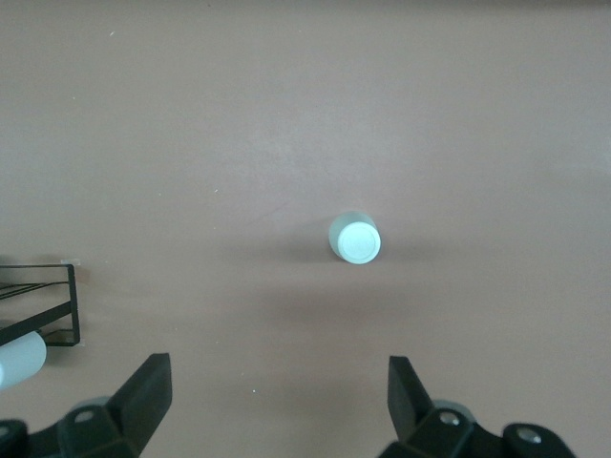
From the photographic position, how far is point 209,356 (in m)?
0.59

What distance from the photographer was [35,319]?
19.85 inches

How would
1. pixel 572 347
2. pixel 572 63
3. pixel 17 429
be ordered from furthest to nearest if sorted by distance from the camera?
1. pixel 572 347
2. pixel 572 63
3. pixel 17 429

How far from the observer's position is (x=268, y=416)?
603 mm

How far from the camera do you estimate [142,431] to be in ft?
0.41

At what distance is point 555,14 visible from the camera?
0.53 m

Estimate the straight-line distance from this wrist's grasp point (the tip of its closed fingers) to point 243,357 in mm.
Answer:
461

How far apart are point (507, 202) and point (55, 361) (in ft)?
2.50

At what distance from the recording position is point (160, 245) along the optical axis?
57.5 centimetres

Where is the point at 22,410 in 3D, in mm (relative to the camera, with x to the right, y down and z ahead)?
(-475, 300, 610)

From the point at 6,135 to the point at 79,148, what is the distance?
11.4 cm

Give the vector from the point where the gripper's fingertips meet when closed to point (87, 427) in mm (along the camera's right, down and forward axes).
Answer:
(-50, -5, -63)

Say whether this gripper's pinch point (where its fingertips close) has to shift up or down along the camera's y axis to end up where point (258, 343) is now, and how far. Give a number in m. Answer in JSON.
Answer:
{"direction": "down", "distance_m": 0.120}

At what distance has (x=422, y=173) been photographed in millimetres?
556

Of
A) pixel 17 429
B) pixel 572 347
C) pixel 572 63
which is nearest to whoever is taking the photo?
pixel 17 429

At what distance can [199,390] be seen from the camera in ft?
1.97

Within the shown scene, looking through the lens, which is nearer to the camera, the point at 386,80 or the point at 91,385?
the point at 386,80

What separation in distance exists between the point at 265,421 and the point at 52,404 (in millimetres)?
355

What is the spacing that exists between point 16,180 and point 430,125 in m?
0.64

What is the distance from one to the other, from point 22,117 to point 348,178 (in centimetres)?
50.6

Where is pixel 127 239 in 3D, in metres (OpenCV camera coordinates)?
(-0.282, 0.013, 0.575)

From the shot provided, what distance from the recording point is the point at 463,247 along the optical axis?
0.57 metres

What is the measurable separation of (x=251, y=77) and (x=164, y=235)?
0.27 m

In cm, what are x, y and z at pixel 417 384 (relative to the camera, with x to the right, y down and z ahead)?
(3.7, 5.1, 12.3)

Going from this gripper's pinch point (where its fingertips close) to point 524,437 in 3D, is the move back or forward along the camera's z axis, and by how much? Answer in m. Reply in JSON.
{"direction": "back", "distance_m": 0.069}

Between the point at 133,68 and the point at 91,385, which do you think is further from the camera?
the point at 91,385

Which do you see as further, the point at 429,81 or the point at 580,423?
the point at 580,423
